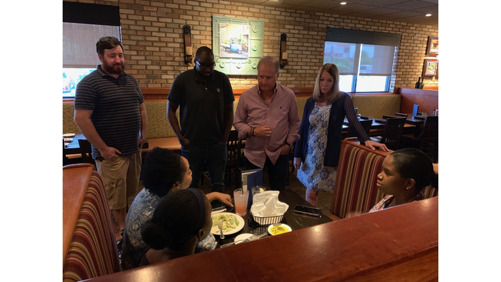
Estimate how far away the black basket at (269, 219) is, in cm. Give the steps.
Opposite edges: (248, 217), (284, 218)
Real size ≈ 20.1 cm
Size in the image = √((284 − 248)² + (218 − 217)²) = 36 px
Focal length ≈ 280 px
Distance from the camera = focal length × real size / size in the image = 280 × 20.1 / 36 = 156.3 cm
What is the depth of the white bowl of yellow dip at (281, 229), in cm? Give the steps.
Opposite edges: (267, 232), (290, 227)
Real size ≈ 12.2 cm
Size in the image = √((290 − 267)² + (232 − 227)²) = 24 px
Distance from the camera = focal length × real size / size in the image = 280 × 12.2 / 24 = 142.3 cm
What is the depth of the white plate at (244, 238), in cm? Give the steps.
Opposite edges: (234, 242), (252, 234)
Real size ≈ 10.1 cm
Size in the image = √((252 − 234)² + (242 − 234)²) = 20 px
Distance from the camera = focal length × real size / size in the image = 280 × 10.1 / 20 = 141.4 cm
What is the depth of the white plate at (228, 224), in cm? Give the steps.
Opposite edges: (212, 223), (244, 223)
Real size ≈ 16.9 cm
Size in the image = 244 − 212 = 32 px
Distance from the camera = focal length × real size / size in the image = 280 × 16.9 / 32 = 147.9 cm
